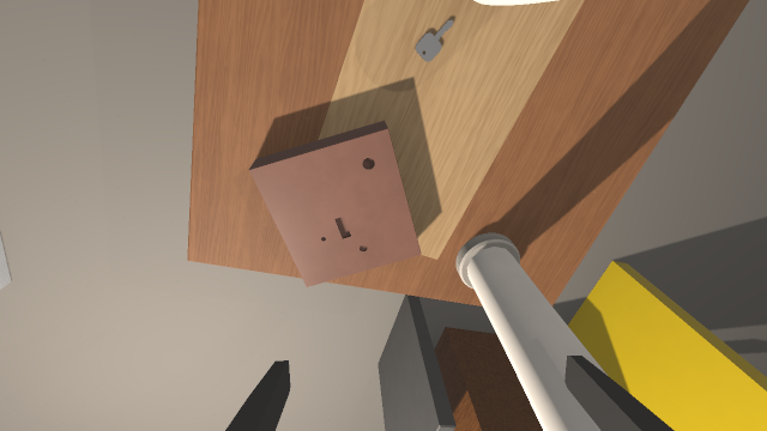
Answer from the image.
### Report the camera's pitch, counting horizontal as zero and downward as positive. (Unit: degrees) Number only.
61

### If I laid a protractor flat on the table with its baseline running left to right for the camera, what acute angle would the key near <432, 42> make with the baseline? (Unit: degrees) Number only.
46

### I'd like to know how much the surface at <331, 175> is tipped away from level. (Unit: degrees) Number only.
0

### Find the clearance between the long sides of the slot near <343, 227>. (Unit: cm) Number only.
1

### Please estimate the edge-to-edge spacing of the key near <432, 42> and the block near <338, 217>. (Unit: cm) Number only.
8

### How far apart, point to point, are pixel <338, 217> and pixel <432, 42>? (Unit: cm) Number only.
22

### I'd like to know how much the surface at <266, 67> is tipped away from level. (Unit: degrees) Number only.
0

